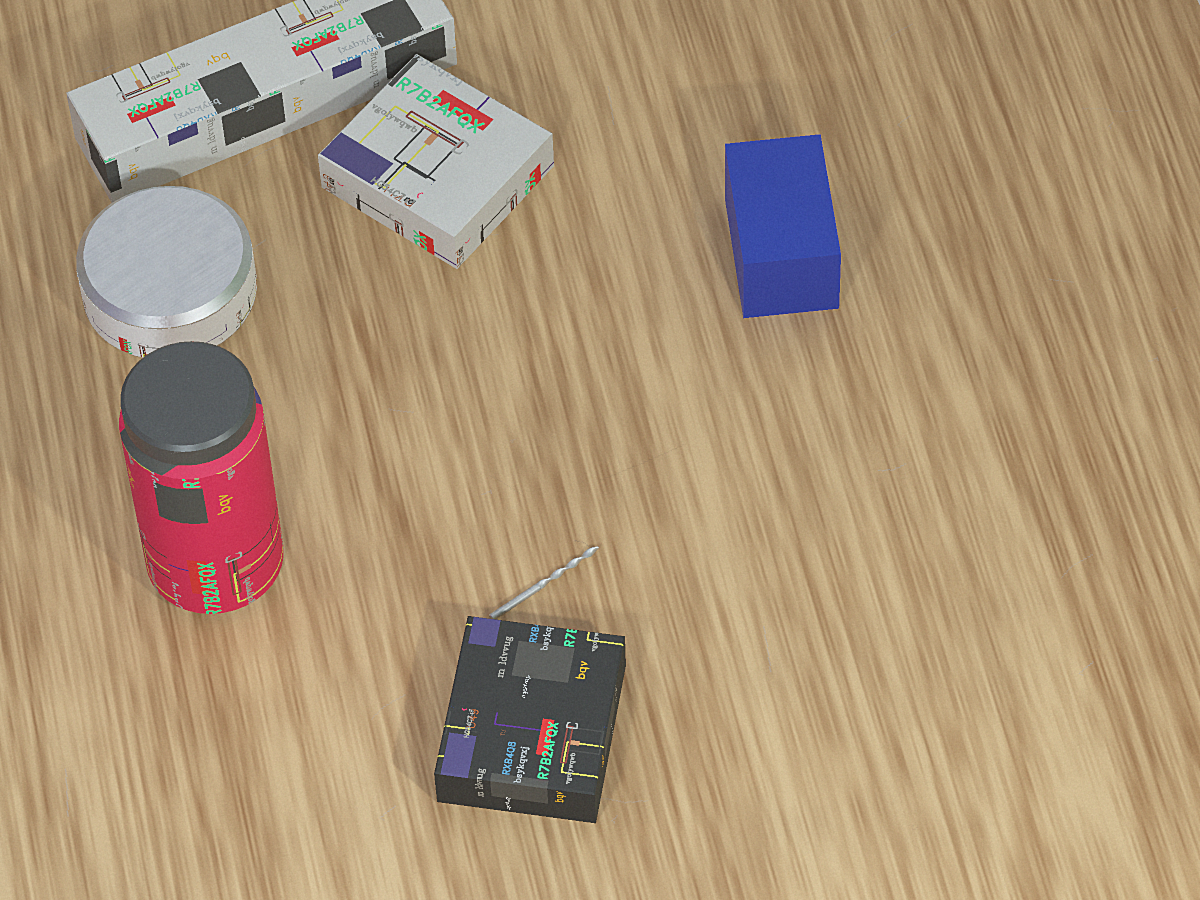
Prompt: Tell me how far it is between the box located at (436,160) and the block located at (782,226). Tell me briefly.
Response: The distance is about 0.6 feet.

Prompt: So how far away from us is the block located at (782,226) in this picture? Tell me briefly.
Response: About 7.2 feet from the camera.

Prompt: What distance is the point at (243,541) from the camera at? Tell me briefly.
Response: Around 6.8 feet.

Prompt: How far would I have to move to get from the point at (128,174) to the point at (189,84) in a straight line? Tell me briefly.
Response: Straight line: 0.2 feet.

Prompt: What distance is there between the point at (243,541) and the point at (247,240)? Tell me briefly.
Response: 0.6 feet

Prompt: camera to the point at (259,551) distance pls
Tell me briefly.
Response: 6.9 feet.

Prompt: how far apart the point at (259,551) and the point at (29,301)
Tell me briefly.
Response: It's about 0.7 feet.

